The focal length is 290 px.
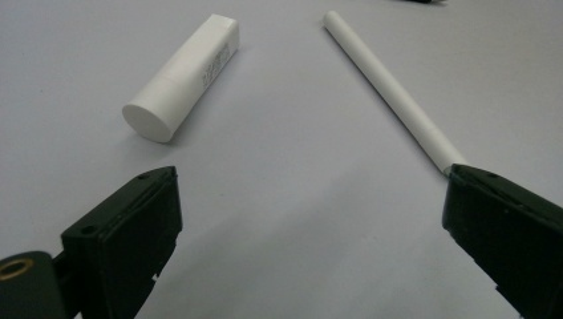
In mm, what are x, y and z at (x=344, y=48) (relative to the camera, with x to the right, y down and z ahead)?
(43, -77, 198)

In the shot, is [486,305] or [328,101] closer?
[486,305]

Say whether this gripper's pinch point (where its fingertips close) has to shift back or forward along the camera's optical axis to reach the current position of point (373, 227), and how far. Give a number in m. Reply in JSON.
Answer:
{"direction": "forward", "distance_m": 0.019}

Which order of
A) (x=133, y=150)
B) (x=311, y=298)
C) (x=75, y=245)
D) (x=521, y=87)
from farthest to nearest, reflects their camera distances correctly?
1. (x=521, y=87)
2. (x=133, y=150)
3. (x=311, y=298)
4. (x=75, y=245)

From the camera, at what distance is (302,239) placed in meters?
0.127

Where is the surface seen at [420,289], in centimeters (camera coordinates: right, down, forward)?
(5.8, 5.4, 12.0)

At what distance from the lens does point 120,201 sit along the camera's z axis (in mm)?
70

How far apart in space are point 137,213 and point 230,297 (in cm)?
6.1

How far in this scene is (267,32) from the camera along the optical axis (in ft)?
0.683

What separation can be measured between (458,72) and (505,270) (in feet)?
0.584

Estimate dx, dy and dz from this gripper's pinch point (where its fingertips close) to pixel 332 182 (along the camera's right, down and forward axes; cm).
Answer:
(1.6, 0.4, 3.1)

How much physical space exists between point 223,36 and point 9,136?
121 mm

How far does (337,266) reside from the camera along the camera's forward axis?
12.2cm

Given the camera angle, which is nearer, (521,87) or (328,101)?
(328,101)

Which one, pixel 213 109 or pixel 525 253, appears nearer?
pixel 525 253

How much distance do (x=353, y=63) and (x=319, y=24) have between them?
0.048 m

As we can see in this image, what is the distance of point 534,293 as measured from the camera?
2.41 inches

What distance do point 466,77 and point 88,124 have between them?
0.240 metres

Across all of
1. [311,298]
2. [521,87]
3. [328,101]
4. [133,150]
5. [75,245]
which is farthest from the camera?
[521,87]

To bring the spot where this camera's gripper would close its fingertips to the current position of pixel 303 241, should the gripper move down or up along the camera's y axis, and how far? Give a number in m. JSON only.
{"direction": "down", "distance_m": 0.028}

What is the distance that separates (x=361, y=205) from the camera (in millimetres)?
139

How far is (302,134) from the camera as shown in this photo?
159 mm

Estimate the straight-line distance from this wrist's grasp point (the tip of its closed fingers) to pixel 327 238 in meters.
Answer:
0.033

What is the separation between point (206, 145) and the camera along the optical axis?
15.0cm

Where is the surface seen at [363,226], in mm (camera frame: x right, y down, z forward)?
(37, 31, 133)

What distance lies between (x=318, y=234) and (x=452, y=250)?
0.062 metres

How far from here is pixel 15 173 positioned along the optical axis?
132mm
